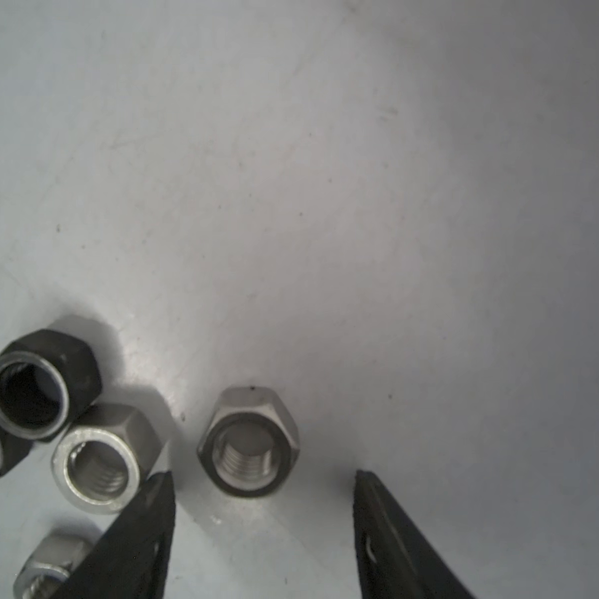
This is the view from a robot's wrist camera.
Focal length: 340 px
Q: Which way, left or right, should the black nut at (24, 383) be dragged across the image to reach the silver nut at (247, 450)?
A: right
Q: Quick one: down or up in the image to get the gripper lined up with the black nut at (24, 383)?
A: up
